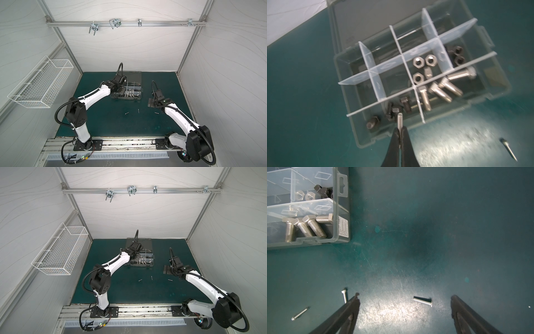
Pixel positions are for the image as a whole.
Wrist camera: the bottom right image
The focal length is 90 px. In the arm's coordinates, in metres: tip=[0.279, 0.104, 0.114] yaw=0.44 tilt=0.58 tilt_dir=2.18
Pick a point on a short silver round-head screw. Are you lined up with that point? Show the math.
Short silver round-head screw: at (423, 300)
Spot straight below the gripper: (408, 278)
Gap right in the image ≈ 0.029 m
Gap up in the image ≈ -0.040 m
Image right, in the arm's axes = (cos(yaw), sin(yaw)) = (cos(0.44), sin(0.44)) = (0.905, 0.426)
Image up, in the arm's axes = (-sin(yaw), cos(yaw)) = (-0.426, 0.905)
Move = gap right × image right + gap up × image up = 0.029 × (0.905, 0.426) + (-0.040) × (-0.426, 0.905) = (0.043, -0.024) m
Target = tip + move = (0.279, 0.104) + (0.043, -0.024) = (0.322, 0.080) m
Distance to move = √(0.043² + (-0.024)²) = 0.049 m
Lined up (within 0.02 m)? 0.049 ≥ 0.02, so no
